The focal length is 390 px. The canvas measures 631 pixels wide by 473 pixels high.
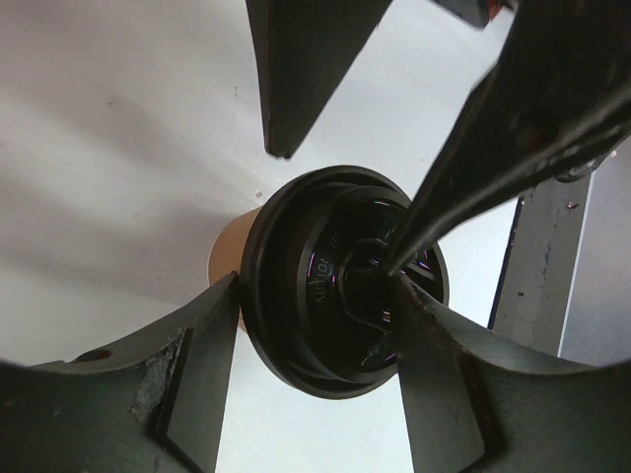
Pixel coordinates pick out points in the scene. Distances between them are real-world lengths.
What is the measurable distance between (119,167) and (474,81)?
11.93 inches

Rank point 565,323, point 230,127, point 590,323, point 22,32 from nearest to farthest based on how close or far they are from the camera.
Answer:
point 22,32
point 230,127
point 565,323
point 590,323

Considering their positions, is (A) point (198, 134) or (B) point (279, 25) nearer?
(B) point (279, 25)

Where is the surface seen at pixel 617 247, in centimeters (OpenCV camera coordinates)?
(39.5, 1.1, 50.5)

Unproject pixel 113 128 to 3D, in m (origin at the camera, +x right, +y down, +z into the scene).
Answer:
(-0.099, -0.054, 0.185)

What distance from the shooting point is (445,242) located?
0.316 metres

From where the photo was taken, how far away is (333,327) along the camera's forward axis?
0.424 feet

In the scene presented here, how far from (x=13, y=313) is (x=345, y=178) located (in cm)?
15.2

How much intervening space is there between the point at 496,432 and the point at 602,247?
530 mm

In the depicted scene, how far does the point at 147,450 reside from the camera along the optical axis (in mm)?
71

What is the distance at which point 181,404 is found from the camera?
8.4 centimetres

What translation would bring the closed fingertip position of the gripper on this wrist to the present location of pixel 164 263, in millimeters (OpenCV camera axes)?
(-77, -5, 47)

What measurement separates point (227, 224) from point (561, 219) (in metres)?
0.375

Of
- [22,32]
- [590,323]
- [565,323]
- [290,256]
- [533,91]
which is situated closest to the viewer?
[533,91]

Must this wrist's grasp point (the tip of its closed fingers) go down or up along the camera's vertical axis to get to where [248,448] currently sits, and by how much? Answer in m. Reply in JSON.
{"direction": "down", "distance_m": 0.103}

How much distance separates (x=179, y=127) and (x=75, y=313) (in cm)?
10.4

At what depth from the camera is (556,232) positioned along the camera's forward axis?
1.351 ft

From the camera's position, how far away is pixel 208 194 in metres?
0.210

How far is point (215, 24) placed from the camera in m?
0.213

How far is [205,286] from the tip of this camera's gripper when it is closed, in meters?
0.084

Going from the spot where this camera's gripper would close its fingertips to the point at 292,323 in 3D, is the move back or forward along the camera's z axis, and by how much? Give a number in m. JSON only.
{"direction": "back", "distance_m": 0.025}

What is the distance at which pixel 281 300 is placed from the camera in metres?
0.125

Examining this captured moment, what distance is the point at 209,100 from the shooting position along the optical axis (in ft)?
0.693

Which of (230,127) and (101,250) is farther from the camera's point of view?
(230,127)

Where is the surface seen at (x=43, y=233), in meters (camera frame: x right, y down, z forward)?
(-0.122, -0.003, 0.169)

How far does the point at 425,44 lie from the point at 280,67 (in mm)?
233
